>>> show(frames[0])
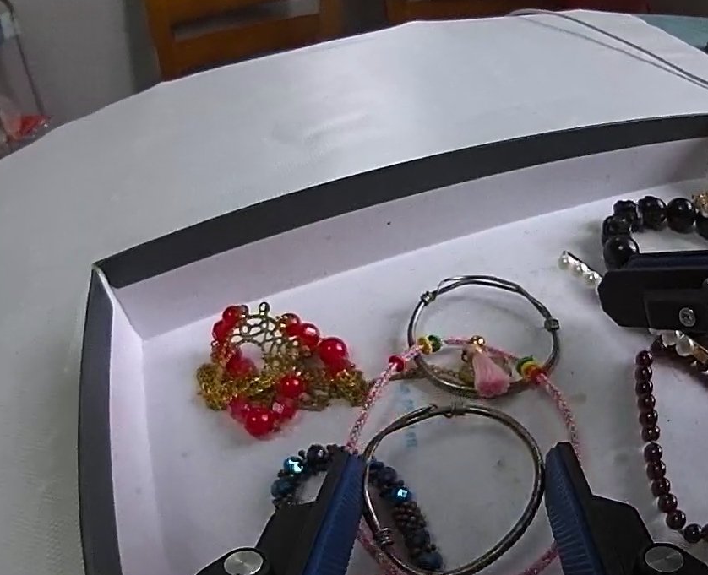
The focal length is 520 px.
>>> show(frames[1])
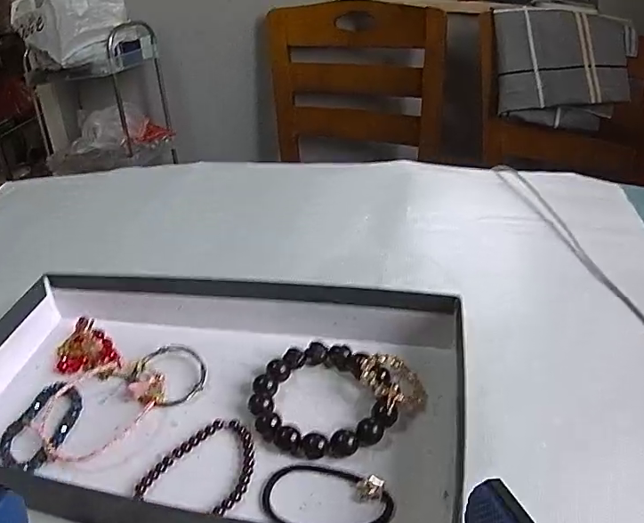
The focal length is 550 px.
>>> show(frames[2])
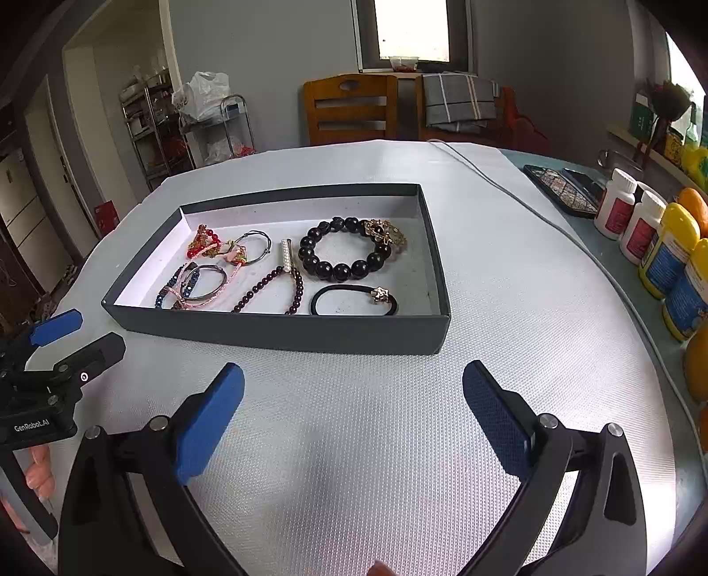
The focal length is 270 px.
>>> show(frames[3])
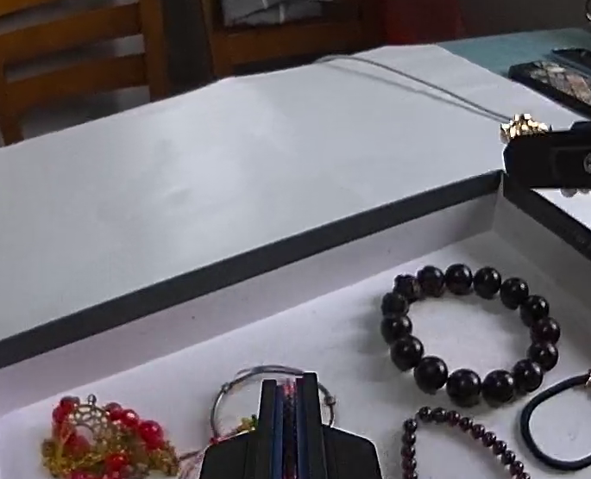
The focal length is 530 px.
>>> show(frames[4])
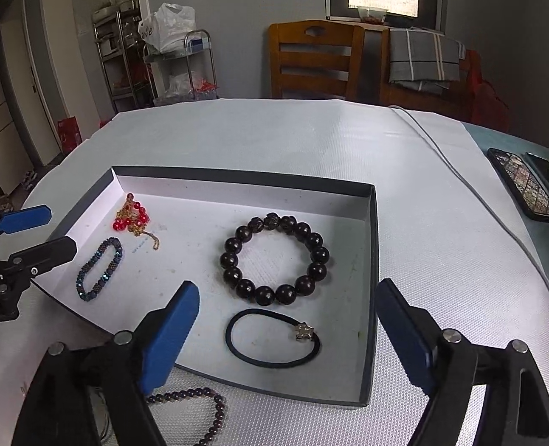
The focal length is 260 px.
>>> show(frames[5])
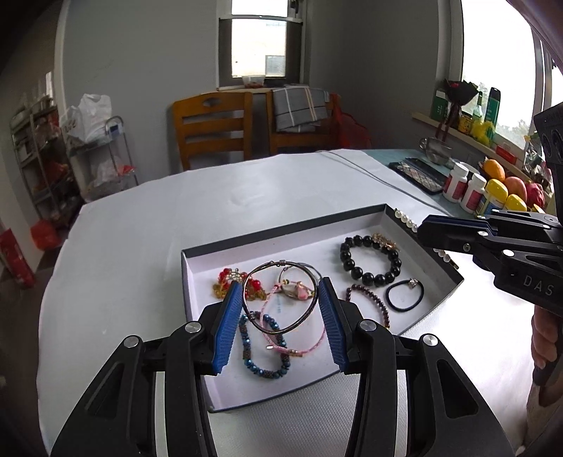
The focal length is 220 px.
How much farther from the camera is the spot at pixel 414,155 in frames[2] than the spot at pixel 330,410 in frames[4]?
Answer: 0.303 m
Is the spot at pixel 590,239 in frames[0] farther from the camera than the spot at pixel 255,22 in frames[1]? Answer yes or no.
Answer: No
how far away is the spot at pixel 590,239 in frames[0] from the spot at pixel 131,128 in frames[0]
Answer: 0.332 m
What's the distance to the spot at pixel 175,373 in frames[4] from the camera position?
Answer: 0.149 m
